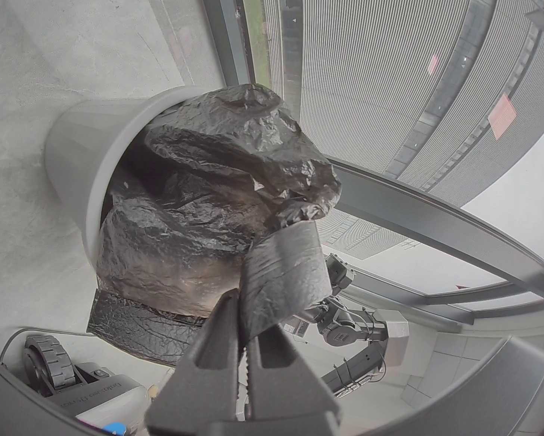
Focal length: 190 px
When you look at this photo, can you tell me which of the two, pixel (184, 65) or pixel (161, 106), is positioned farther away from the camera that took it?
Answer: pixel (184, 65)
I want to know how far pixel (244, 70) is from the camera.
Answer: about 45.0 centimetres
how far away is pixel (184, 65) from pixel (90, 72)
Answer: about 21.1 centimetres
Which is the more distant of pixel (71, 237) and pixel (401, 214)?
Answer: pixel (401, 214)
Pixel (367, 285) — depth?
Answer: about 210.5 centimetres
